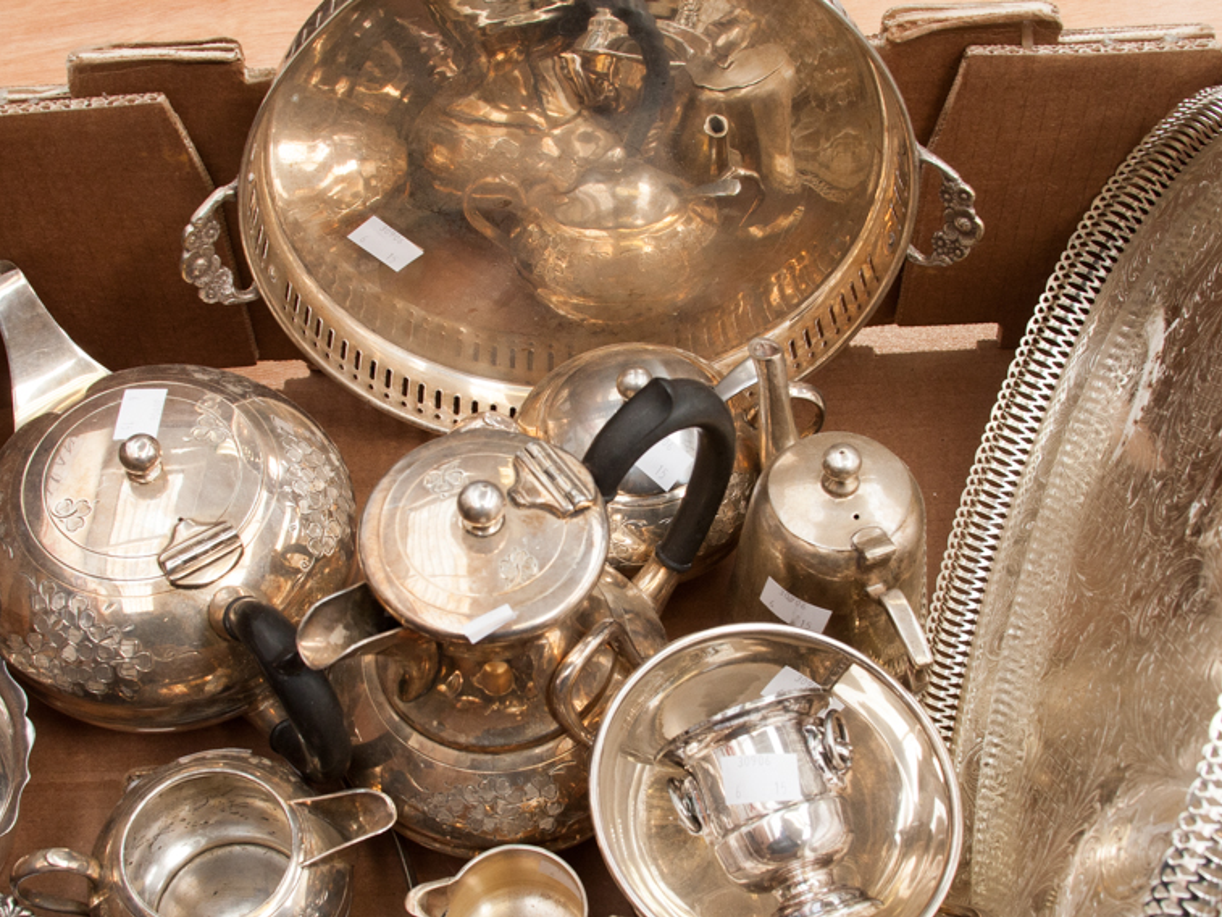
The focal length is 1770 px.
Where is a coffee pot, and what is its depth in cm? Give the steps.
Pixel: (504, 619)
Endpoints: (397, 825), (656, 380)
Apparent size = sqrt((656 - 397)**2 + (825 - 380)**2) = 515 px
Physical size ~ 19.1 cm
Depth = focal length * physical size / apparent size = 1770 * 19.1 / 515 = 65.6 cm
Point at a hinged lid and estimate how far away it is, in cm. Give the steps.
Pixel: (483, 536)
Endpoints: (360, 552), (606, 520)
Apparent size = sqrt((606 - 360)**2 + (552 - 520)**2) = 248 px
Physical size ~ 8.6 cm
Depth = focal length * physical size / apparent size = 1770 * 8.6 / 248 = 61.4 cm
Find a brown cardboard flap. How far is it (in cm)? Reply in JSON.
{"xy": [50, 228], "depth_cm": 84.4}
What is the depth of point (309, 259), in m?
0.80
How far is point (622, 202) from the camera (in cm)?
76.8
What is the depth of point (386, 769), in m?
0.71
